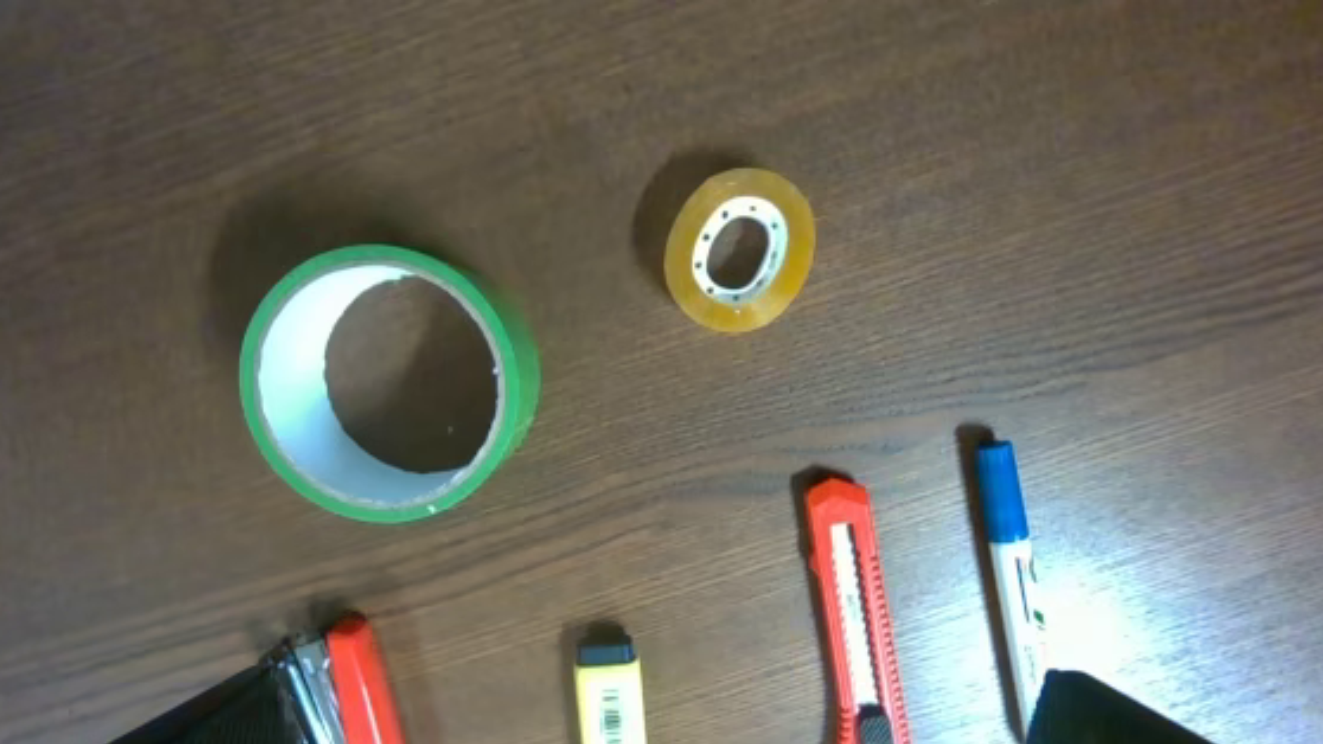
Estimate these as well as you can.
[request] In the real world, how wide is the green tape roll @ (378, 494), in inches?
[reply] 3.5 in
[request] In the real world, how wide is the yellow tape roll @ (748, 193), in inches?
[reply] 2.3 in
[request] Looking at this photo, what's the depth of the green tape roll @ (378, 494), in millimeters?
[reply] 260 mm
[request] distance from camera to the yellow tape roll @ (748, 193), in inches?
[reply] 10.6 in
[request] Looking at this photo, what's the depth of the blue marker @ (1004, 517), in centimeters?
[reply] 29.5 cm
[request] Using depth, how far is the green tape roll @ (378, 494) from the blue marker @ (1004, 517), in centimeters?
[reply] 23.0 cm
